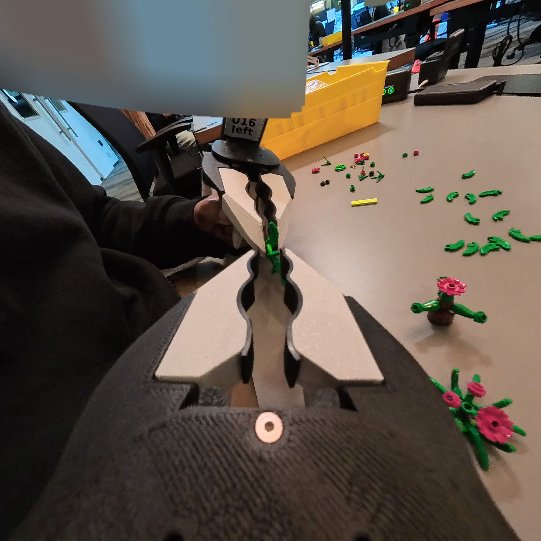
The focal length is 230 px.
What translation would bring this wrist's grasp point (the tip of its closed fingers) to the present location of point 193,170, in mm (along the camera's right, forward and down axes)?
(-345, 868, -435)

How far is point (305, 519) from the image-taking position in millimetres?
38

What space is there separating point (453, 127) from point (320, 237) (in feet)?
1.133

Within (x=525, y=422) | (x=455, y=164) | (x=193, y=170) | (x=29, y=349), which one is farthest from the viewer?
(x=193, y=170)

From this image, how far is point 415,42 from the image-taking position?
9.351 feet

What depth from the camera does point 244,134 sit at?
246 millimetres

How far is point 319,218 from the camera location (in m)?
0.309

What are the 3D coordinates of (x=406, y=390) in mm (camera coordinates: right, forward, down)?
(37, 61, 32)

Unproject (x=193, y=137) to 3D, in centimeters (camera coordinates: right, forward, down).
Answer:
(-47.3, 138.8, -81.4)

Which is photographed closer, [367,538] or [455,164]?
[367,538]

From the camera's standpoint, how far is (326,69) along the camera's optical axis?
100.1 centimetres

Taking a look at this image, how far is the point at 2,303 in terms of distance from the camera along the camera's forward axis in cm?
14.2

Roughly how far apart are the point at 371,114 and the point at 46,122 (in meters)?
5.343

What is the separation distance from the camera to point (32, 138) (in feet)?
0.803

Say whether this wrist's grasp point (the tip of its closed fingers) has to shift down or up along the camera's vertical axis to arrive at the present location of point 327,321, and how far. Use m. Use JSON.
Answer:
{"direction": "down", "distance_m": 0.033}

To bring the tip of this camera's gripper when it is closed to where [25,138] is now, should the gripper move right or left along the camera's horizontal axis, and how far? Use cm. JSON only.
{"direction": "left", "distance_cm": 22.2}

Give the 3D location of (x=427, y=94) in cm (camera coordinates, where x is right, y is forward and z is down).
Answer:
(33.7, 48.8, -37.9)

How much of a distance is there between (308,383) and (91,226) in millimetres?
372

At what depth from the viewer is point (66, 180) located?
0.275 meters

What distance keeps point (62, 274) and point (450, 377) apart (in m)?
0.292

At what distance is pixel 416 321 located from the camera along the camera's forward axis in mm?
175

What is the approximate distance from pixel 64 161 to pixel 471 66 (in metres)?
2.789

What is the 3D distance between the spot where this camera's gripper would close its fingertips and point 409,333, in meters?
0.122

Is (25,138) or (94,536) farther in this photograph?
(25,138)

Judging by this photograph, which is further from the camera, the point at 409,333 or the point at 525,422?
the point at 409,333

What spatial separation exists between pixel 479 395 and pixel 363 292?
0.339ft

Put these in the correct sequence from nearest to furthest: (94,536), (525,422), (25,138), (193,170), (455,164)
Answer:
1. (94,536)
2. (525,422)
3. (25,138)
4. (455,164)
5. (193,170)
